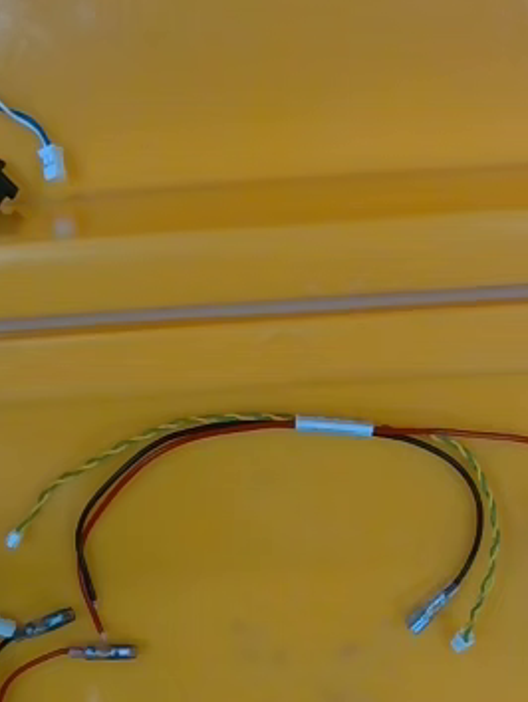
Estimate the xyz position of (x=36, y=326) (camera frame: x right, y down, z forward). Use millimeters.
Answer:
(-48, -5, 169)

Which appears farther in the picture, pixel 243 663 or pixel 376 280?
pixel 243 663

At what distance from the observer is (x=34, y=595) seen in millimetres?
256

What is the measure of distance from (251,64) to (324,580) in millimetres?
155

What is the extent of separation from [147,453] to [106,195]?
0.076 m

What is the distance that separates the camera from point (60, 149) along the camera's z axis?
218 mm

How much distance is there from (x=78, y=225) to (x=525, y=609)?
18.5 cm

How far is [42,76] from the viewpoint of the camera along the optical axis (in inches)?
8.44

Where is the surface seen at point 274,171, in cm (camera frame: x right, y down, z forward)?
(0.3, -4.8, 21.8)

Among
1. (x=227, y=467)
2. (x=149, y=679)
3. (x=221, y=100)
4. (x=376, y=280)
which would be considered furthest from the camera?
(x=149, y=679)

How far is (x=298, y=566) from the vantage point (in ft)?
0.819

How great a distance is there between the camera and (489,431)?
0.235 m

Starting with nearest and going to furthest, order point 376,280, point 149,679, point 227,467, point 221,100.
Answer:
point 376,280 → point 221,100 → point 227,467 → point 149,679

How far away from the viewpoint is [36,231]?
0.183 meters

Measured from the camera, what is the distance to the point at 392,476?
241 millimetres

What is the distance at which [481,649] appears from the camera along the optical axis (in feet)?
0.839

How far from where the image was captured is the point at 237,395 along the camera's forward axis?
0.235 metres

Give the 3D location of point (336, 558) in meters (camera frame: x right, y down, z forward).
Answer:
(0.024, 0.067, 0.248)

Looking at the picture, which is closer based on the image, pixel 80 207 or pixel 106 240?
pixel 106 240

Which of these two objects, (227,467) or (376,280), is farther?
(227,467)

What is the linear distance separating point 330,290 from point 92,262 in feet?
0.159

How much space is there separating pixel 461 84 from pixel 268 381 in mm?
101

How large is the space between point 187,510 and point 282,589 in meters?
0.042
